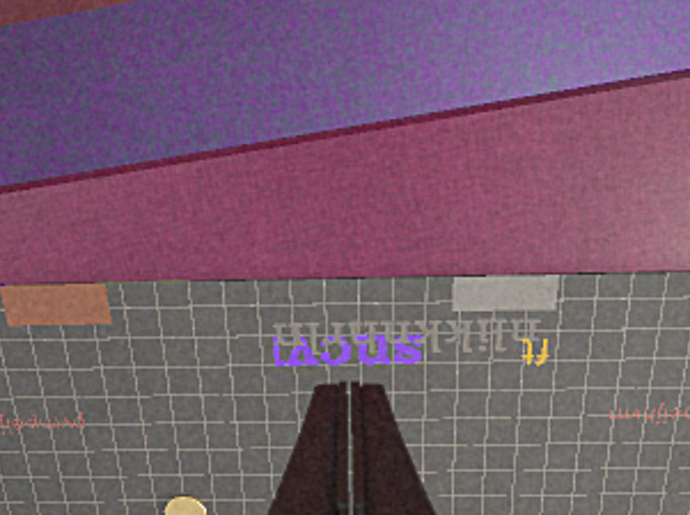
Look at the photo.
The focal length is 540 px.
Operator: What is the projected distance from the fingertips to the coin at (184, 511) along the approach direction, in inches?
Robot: 4.9 in
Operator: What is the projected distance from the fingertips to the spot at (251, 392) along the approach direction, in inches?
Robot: 4.9 in
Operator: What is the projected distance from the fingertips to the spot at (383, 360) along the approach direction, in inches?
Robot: 4.8 in
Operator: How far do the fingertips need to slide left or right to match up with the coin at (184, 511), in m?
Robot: left: 0.084 m
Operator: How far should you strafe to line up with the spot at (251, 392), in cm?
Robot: left: 4.6 cm
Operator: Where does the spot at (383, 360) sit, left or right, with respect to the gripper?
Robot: right
